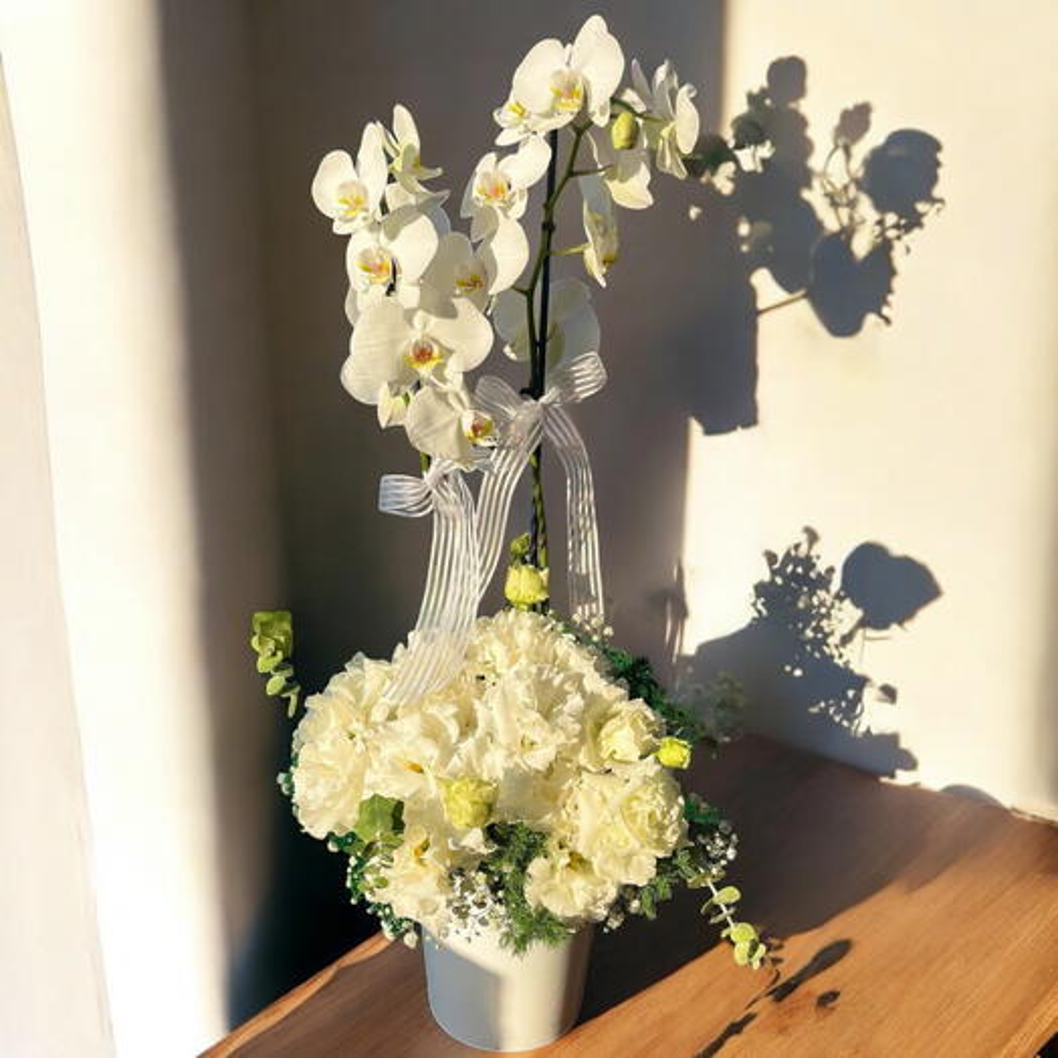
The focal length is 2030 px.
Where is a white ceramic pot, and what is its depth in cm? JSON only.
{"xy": [505, 990], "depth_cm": 149.1}
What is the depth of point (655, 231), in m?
1.842
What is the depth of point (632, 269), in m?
1.858
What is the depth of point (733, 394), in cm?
186.5
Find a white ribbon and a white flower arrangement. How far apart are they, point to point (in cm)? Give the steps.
White ribbon: pixel (572, 459), depth ≈ 157.5 cm
White flower arrangement: pixel (519, 687), depth ≈ 140.6 cm
Difference in the image plane ≈ 16.9 cm
Depth difference = 157.5 - 140.6 = 16.9 cm
Straight-line distance = √(difference in the image plane² + depth difference²) = √(16.9² + 16.9²) = 23.9 cm
